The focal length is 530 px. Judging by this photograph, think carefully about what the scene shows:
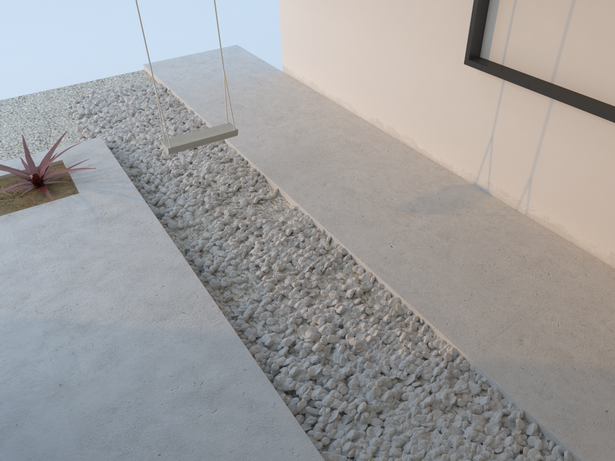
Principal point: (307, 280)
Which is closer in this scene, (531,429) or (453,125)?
(531,429)

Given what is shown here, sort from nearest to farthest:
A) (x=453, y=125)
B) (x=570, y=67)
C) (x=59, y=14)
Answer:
1. (x=570, y=67)
2. (x=453, y=125)
3. (x=59, y=14)

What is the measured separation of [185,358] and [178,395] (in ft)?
0.66

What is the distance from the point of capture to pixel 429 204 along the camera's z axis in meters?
3.32

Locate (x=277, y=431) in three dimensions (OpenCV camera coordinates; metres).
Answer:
(-0.11, 0.58, 2.04)

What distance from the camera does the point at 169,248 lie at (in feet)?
9.70

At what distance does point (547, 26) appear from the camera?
262 centimetres

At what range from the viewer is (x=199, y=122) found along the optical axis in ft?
14.5

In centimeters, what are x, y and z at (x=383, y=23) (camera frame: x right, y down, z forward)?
(53, -178, 368)

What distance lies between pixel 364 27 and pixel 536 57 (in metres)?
1.54

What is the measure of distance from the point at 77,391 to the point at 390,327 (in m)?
1.44

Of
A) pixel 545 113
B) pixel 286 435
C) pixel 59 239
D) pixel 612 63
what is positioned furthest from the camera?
pixel 59 239

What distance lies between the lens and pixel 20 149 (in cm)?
422

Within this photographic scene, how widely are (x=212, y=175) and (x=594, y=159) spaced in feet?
7.79

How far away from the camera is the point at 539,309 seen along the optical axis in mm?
2581

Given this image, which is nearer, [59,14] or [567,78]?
[567,78]

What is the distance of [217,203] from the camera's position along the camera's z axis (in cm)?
347

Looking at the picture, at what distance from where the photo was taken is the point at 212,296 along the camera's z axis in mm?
2802

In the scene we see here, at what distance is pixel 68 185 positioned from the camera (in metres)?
3.58

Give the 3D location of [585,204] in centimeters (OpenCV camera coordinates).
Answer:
(148, -40, 281)

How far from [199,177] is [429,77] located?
1699mm

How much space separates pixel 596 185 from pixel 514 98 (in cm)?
67
